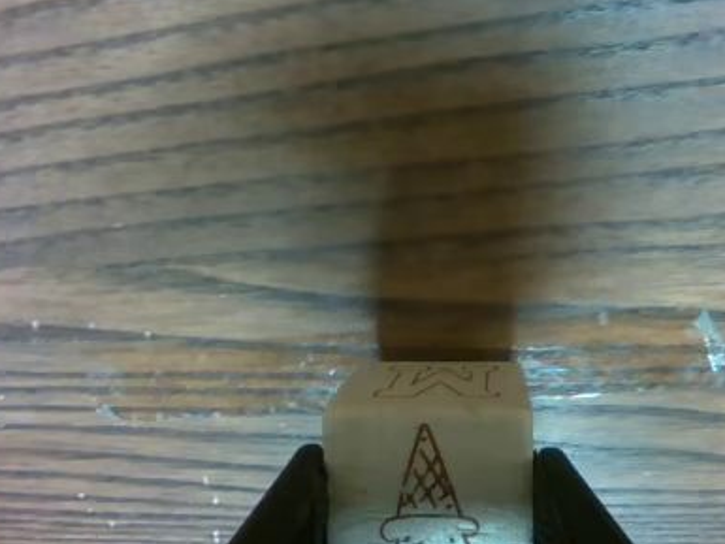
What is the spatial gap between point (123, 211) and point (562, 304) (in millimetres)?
87

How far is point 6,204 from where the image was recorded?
0.131 metres

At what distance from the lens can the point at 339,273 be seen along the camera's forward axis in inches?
4.78

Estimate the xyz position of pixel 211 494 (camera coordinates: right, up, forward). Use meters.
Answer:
(-0.033, -0.050, 0.144)

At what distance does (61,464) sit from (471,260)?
0.104 m

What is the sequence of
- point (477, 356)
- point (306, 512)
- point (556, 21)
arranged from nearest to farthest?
point (306, 512)
point (556, 21)
point (477, 356)

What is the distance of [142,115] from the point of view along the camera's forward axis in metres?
0.119

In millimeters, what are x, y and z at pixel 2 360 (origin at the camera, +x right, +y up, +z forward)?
(-76, -19, 143)

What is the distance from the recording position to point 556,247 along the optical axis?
0.111 metres

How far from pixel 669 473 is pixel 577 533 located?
0.065 metres

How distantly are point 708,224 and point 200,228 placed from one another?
0.316 feet

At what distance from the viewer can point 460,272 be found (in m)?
0.116

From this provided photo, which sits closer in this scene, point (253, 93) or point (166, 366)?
point (253, 93)

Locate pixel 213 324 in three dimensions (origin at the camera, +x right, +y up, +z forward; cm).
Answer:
(-2.9, -1.1, 13.0)

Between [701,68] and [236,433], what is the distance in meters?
0.117

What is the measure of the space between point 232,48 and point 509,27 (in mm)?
49

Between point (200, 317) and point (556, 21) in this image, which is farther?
point (200, 317)

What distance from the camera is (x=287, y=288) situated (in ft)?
0.409

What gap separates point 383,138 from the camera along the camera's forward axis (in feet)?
0.366

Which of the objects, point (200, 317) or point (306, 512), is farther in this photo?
point (200, 317)

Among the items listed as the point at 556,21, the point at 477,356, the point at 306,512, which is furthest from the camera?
the point at 477,356

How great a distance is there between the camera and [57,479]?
150 mm

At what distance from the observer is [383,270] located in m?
0.119
